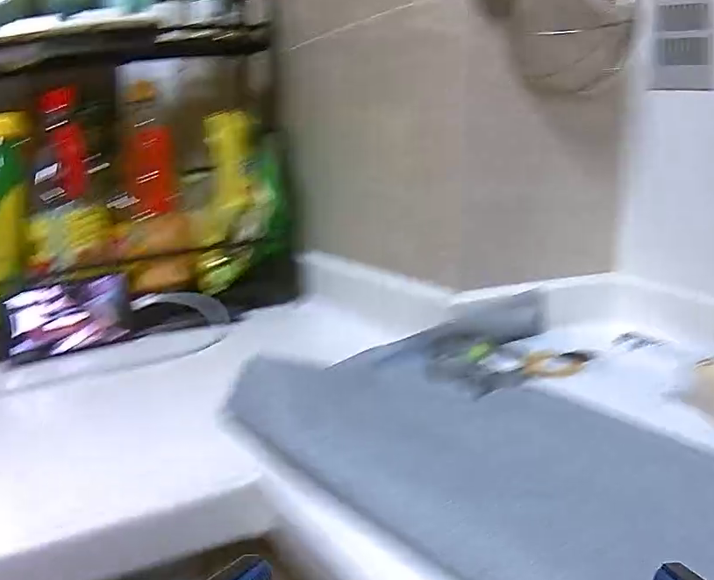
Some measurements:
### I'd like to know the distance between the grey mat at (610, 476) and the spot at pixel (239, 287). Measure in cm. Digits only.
53.7

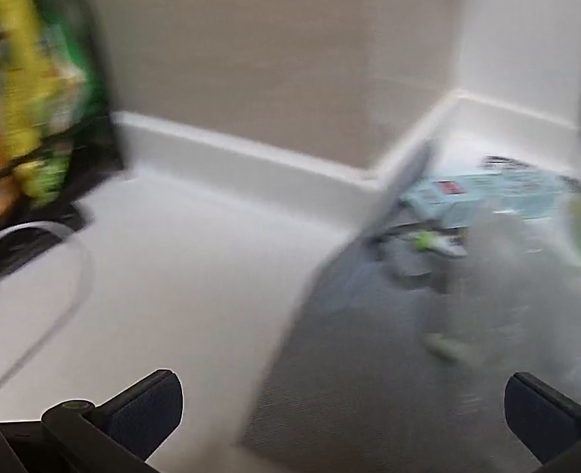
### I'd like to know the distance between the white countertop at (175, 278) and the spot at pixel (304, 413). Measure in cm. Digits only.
17.5

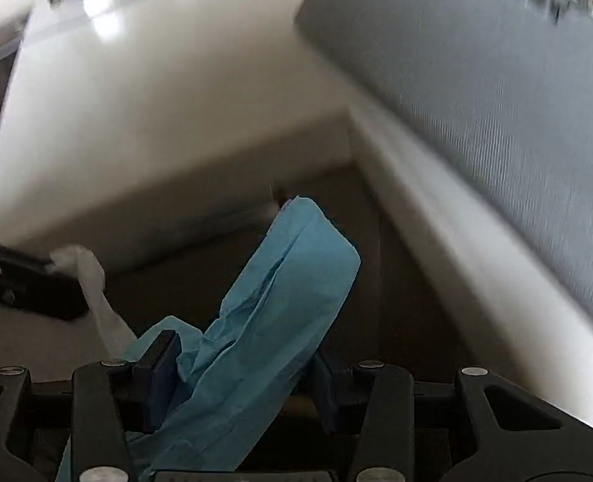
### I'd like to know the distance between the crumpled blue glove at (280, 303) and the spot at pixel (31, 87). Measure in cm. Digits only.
31.8

